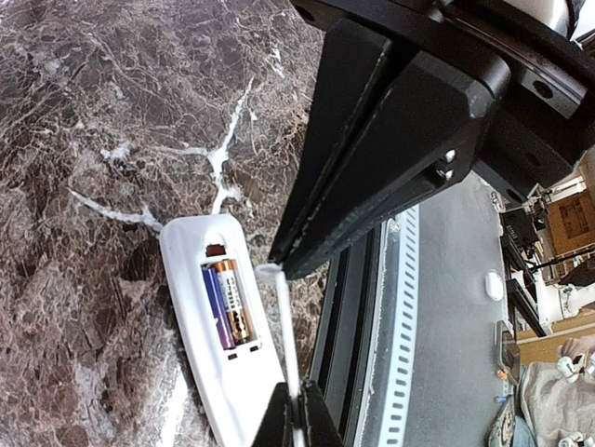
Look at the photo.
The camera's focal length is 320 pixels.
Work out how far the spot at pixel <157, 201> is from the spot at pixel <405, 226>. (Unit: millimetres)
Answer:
260
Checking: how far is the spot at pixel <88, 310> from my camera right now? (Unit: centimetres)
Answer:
13.1
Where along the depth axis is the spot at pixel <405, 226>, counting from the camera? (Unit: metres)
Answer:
0.335
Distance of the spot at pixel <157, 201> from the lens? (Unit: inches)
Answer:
6.8
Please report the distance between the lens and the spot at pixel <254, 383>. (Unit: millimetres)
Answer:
151
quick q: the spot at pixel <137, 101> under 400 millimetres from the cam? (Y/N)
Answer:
Y
